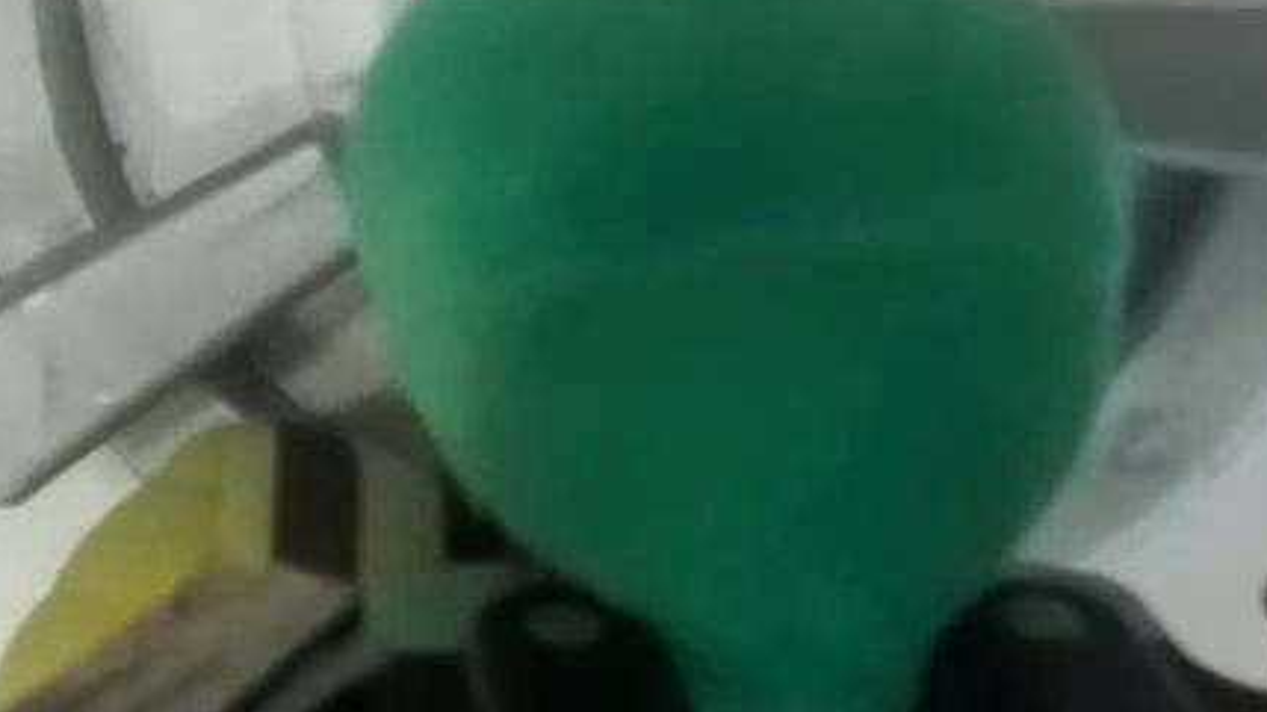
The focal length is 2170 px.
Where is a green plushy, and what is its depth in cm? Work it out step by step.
Pixel: (730, 146)
Opposite edges: (505, 522), (1054, 23)
Size in the image = √((1054 - 505)² + (522 - 23)²) = 742 px
True size ≈ 5.0 cm
Depth = focal length × true size / size in the image = 2170 × 5.0 / 742 = 14.6 cm
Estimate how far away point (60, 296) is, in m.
0.21
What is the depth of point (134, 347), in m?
0.21
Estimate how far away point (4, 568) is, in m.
0.24
